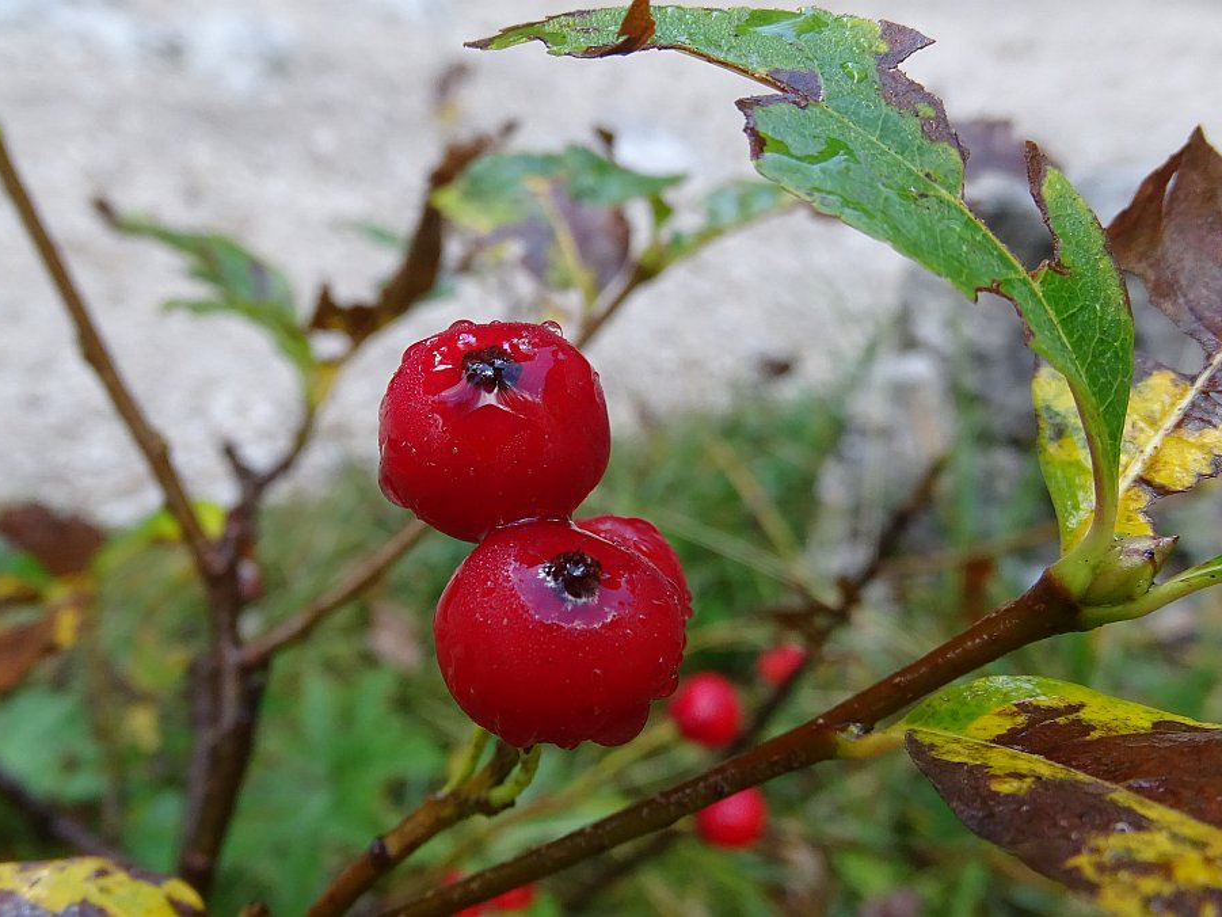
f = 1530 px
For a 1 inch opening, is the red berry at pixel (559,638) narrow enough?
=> Yes.
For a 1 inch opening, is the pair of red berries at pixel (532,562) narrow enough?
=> Yes.
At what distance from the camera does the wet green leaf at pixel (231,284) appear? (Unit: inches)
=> 6 inches.
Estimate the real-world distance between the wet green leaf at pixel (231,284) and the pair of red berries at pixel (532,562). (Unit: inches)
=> 3 inches.
